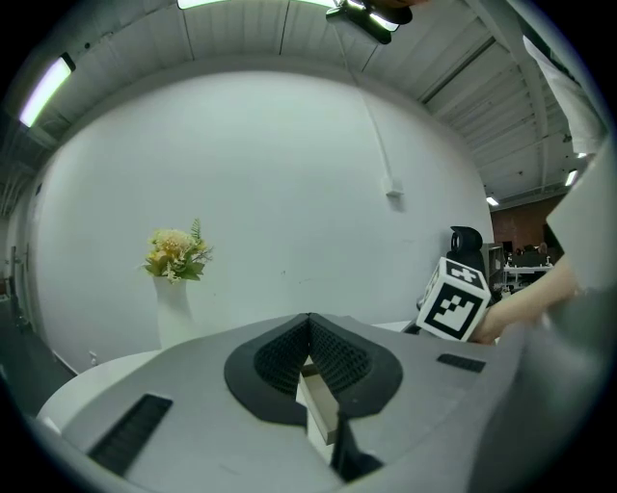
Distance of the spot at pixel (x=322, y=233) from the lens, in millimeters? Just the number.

533

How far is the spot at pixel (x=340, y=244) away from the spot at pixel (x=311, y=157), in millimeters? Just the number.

379

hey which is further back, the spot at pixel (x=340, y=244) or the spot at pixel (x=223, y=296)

spot at pixel (x=340, y=244)

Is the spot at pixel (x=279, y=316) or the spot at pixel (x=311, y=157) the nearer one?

spot at pixel (x=279, y=316)

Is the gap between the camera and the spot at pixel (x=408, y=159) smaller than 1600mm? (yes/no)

Yes

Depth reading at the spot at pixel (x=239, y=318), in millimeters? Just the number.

443

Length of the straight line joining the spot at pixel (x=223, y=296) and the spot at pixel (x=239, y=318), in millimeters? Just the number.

95

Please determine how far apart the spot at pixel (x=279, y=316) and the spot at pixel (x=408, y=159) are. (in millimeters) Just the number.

1057

